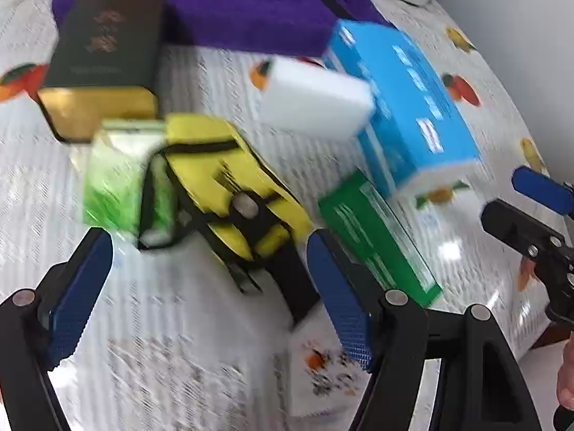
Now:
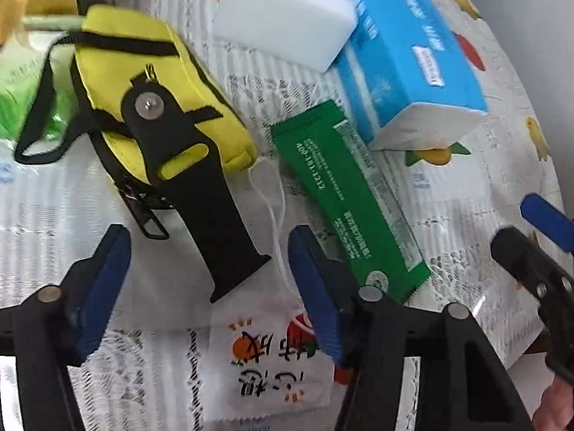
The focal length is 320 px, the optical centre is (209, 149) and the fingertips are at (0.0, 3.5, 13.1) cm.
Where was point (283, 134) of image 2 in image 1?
[324, 202]
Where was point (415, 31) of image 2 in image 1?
[419, 103]
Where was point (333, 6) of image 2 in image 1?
[355, 95]
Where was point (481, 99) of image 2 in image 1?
[476, 150]
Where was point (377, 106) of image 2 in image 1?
[392, 170]
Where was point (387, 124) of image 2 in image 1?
[400, 184]
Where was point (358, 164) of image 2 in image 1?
[381, 218]
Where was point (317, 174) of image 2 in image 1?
[351, 229]
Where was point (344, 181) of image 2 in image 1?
[372, 233]
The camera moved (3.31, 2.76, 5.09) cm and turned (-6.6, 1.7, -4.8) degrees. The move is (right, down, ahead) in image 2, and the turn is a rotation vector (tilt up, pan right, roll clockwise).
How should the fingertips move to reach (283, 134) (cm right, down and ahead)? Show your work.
Match in image 1: (324, 202)
Lens distortion: too large to triangulate
Depth by eye ~ 16.2 cm
Right of the camera = (x - centre x) * depth / focal length = (283 - 209) * 16.2 / 320 = 3.7 cm
Down from the camera = (y - centre y) * depth / focal length = (134 - 149) * 16.2 / 320 = -0.8 cm
From the fingertips = (right, down, depth) - fingertips = (3.7, -0.8, 16.2) - (0.0, 3.5, 13.1) = (3.7, -4.3, 3.1) cm
If I closed now, would that point be between the fingertips? no
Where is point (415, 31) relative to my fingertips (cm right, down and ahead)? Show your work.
Match in image 1: (419, 103)
Lens distortion: too large to triangulate
Depth by eye ~ 15.5 cm
Right of the camera ~ 12.5 cm
Down from the camera ~ -7.2 cm
From the fingertips = (right, down, depth) - fingertips = (12.5, -7.2, 15.5) - (0.0, 3.5, 13.1) = (12.5, -10.7, 2.4) cm
If I closed now, would that point be between the fingertips? no
